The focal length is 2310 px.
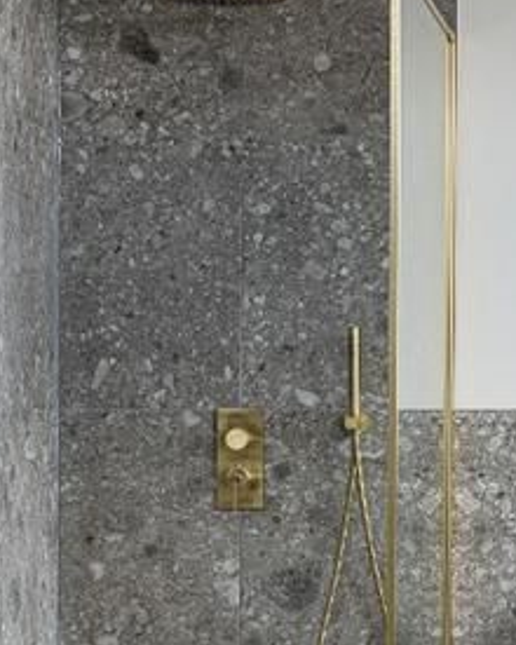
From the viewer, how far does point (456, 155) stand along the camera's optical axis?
5401 millimetres

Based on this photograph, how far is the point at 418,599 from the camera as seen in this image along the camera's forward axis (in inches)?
186

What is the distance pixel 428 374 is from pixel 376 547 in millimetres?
585

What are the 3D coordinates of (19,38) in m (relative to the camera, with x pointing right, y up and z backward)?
(-0.52, 0.61, -5.08)

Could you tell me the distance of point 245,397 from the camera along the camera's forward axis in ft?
17.4

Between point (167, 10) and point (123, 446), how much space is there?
1.01 m

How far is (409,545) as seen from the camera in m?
4.62

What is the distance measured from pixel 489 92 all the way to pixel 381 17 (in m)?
0.31

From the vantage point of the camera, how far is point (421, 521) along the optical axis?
4.76 metres

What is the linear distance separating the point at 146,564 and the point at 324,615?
43cm

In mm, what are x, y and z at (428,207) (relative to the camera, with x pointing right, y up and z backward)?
(351, 237, -4783)

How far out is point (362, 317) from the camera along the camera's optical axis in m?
5.29

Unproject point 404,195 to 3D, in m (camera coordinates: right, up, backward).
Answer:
(0.28, 0.24, -4.43)

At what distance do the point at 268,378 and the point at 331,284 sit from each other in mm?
259

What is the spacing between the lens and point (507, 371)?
5.36 metres

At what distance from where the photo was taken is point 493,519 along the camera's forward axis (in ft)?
17.5

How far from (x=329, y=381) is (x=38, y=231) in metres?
0.74

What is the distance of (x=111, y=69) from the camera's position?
538 cm
